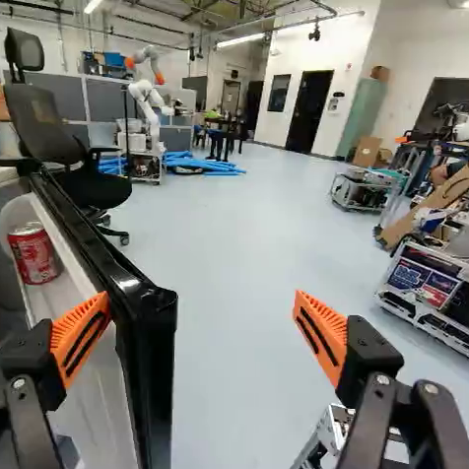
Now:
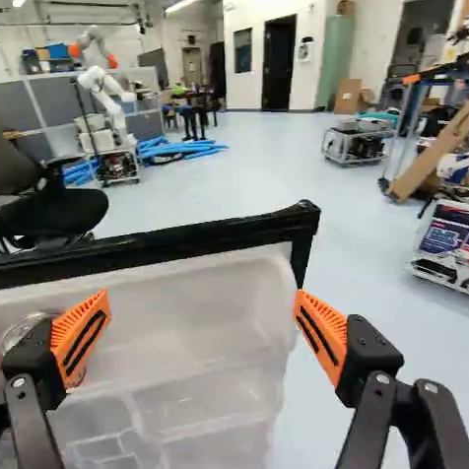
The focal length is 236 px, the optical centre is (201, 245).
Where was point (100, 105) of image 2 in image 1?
[141, 113]
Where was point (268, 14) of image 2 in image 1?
[308, 65]
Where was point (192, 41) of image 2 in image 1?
[235, 76]
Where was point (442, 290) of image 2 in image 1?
[403, 323]
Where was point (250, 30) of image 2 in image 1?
[289, 76]
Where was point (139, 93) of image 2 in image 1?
[177, 109]
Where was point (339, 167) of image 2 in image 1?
[342, 210]
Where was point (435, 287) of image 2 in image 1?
[397, 320]
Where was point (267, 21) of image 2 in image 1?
[305, 71]
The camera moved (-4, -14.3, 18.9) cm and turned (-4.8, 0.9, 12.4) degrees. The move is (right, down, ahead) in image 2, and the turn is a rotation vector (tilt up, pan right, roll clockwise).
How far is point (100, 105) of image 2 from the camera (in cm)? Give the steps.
Match in image 1: (141, 113)
Lens distortion: small
Without the rotation = (141, 113) rotated by (4.8, -0.9, -12.4) degrees = (103, 103)
Parallax in x = 103 - 100 = 3 px, too small to triangulate
Depth by eye ≈ 294.2 cm
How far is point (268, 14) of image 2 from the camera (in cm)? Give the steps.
Match in image 1: (308, 65)
Lens distortion: too large to triangulate
Depth by eye ≈ 580.6 cm
